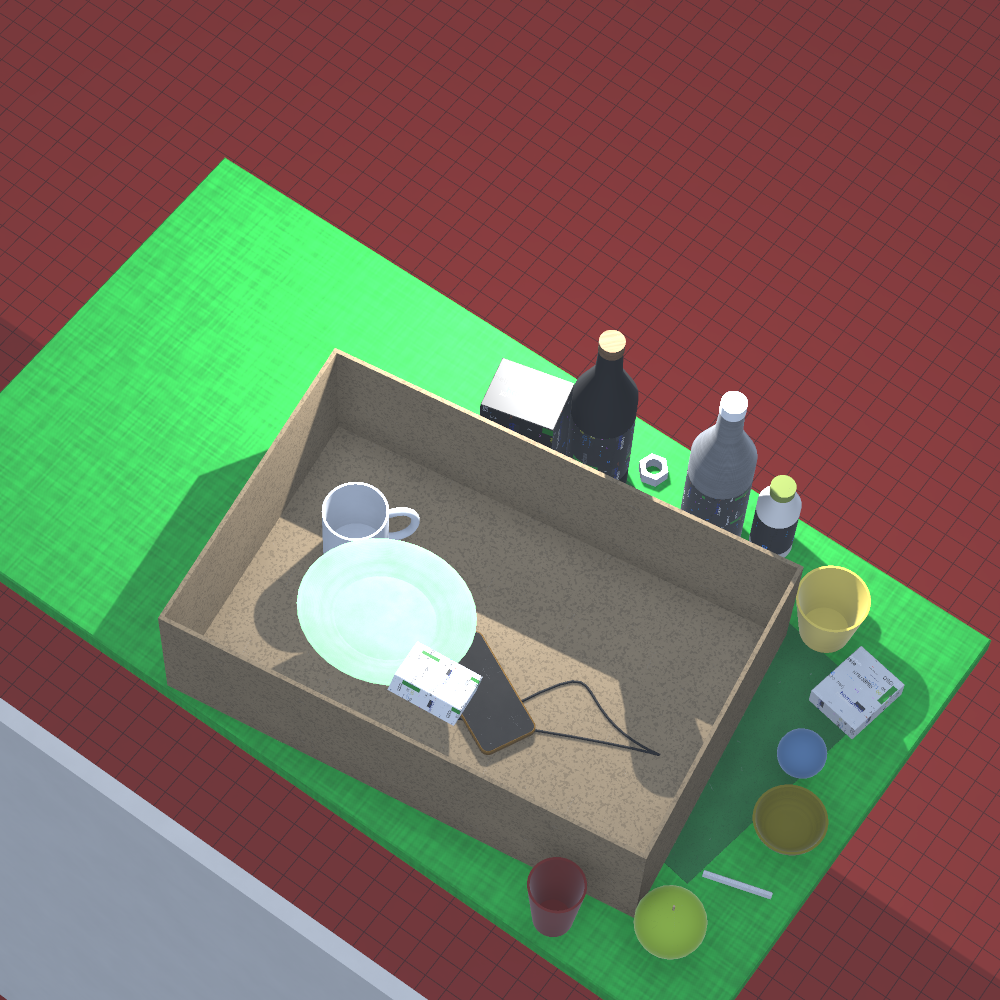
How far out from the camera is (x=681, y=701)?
350.1 centimetres

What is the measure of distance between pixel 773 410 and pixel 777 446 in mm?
62

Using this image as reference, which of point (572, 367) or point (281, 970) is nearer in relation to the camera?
point (281, 970)

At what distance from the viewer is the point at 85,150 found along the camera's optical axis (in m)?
4.73

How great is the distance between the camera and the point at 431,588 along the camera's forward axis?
3464mm

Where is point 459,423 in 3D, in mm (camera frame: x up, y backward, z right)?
(88, -3513, -47)

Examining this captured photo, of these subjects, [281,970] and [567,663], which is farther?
[567,663]

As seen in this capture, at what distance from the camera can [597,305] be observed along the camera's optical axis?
462.3cm

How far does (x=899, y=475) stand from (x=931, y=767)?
0.47 m

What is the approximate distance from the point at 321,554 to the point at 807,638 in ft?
1.90

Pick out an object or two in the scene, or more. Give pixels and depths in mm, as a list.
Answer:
- plate (383, 607): 3441 mm

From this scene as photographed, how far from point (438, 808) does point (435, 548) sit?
347 mm

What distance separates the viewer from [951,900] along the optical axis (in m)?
4.17

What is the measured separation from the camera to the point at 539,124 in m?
4.79

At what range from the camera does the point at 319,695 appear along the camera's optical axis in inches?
130.12

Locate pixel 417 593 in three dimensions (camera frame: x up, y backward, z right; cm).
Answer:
(-10.6, -346.1, -9.4)

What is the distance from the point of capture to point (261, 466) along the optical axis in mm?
3442

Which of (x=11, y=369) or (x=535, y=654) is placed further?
(x=11, y=369)
